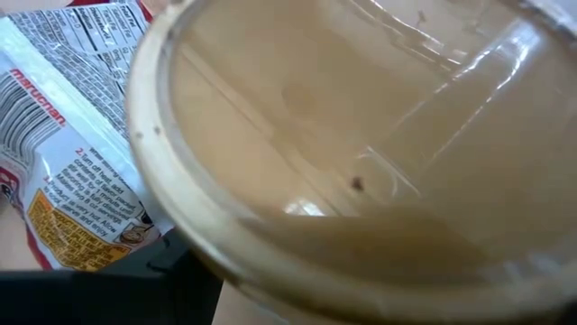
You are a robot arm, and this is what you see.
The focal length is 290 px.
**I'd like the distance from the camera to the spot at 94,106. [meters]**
about 0.105 meters

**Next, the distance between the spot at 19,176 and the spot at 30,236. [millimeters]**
about 24 millimeters

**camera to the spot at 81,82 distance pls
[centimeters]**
about 10.8 centimeters

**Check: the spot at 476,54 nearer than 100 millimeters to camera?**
no

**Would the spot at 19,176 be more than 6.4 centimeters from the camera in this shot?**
yes

